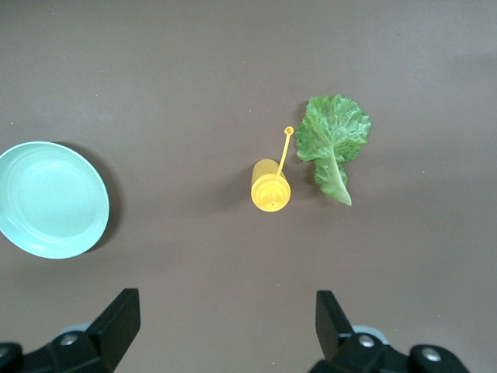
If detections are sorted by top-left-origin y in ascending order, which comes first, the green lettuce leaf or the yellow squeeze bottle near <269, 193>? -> the green lettuce leaf
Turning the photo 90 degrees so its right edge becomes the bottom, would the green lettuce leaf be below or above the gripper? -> below
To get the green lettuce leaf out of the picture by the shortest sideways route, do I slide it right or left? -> right
